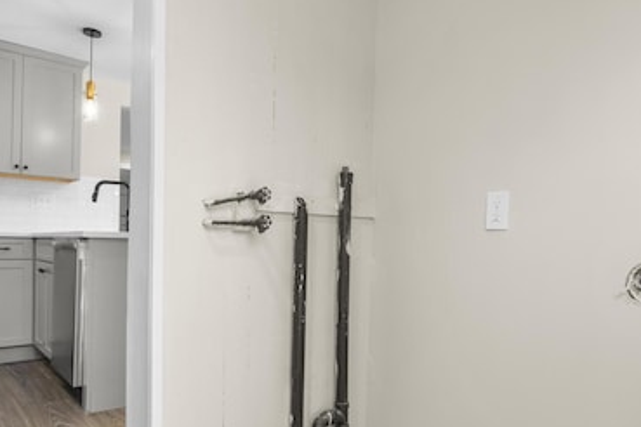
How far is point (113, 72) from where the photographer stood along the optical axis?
4.30m

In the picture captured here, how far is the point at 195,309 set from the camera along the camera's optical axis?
5.18ft

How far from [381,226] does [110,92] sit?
3467 mm

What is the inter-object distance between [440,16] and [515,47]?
0.36 meters

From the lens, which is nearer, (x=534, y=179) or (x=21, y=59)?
(x=534, y=179)

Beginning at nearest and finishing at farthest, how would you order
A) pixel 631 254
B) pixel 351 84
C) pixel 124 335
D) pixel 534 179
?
1. pixel 631 254
2. pixel 534 179
3. pixel 351 84
4. pixel 124 335

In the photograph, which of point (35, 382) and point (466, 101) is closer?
point (466, 101)

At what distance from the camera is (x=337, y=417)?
1893 millimetres

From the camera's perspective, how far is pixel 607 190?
4.43 feet

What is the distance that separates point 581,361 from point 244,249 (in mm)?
1112

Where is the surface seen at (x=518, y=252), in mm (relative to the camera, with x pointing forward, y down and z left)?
(1543, 128, -635)

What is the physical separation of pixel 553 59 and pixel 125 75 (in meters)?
3.80

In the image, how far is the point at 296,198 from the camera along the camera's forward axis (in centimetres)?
181

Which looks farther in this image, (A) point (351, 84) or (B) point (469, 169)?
(A) point (351, 84)

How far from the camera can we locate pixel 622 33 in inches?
53.3

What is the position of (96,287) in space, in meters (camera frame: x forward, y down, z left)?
(2.51, 0.38, 1.14)

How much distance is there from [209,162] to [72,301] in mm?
1555

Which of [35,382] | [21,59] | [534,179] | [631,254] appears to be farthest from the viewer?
[21,59]

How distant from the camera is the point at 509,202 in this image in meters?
1.58

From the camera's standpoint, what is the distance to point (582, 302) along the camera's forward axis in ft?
4.51

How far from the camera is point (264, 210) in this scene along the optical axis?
1.74 m

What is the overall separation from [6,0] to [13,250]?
1.62 metres

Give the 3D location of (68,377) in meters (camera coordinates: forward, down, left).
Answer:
(2.70, 0.92, 1.40)
